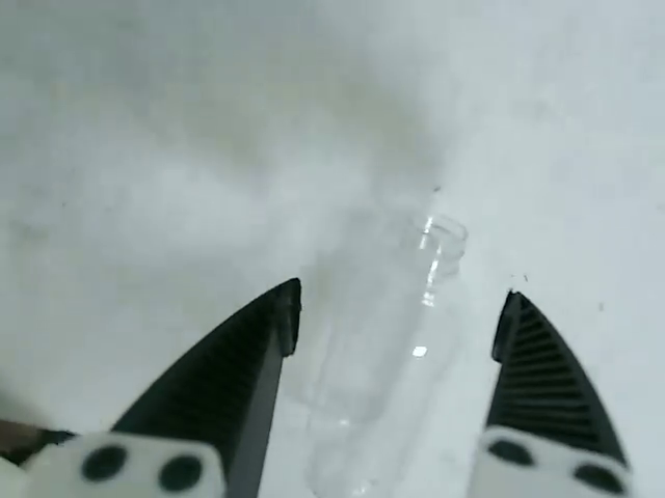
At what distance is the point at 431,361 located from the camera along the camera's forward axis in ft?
0.60

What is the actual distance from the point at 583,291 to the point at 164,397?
0.14 metres

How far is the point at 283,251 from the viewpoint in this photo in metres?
0.16

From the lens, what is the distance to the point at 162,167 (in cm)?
15.3

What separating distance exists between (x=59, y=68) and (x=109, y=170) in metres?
0.03

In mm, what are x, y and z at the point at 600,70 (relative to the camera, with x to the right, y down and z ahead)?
(75, -52, 137)

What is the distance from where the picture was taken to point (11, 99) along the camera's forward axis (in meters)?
0.14

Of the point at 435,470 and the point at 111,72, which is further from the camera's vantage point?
the point at 435,470

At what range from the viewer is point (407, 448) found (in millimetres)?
201

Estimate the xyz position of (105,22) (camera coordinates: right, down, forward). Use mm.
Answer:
(-69, -66, 136)

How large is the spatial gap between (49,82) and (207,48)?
0.05 m

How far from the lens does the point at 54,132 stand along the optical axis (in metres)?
0.15

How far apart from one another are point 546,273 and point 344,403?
0.304 ft

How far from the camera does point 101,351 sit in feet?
0.60

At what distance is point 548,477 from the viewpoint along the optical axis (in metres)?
0.07

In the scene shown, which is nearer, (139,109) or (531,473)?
(531,473)

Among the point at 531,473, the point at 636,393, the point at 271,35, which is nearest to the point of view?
the point at 531,473

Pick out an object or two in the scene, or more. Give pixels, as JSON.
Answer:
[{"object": "clear bottle", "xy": [387, 354]}]
